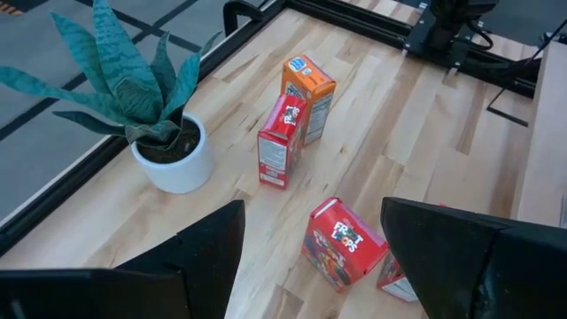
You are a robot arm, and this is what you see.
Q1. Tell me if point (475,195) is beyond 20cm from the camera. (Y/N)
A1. Y.

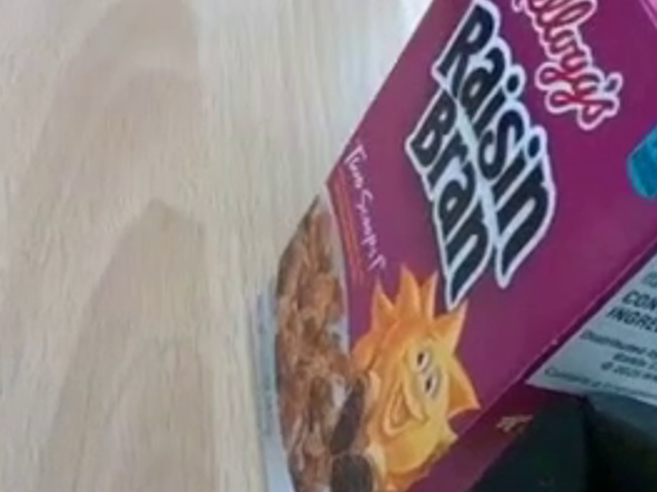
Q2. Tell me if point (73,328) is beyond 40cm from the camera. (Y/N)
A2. N.

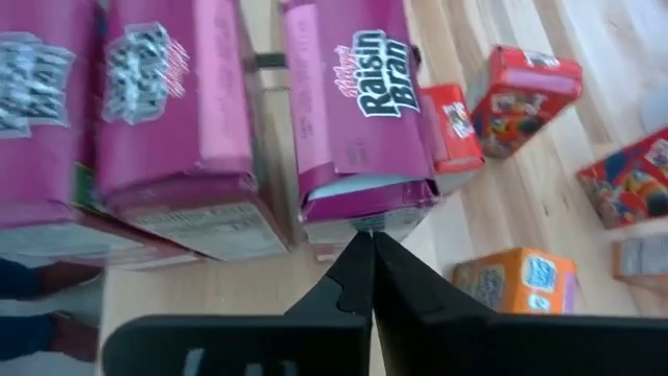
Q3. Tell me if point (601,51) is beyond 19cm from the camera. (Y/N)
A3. Y.

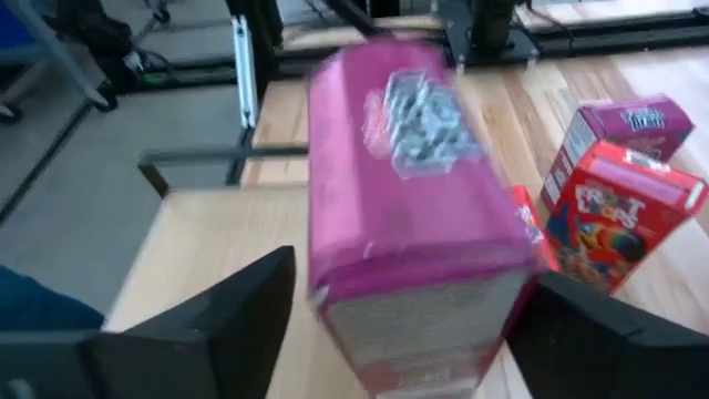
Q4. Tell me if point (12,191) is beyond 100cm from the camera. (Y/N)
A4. Y.

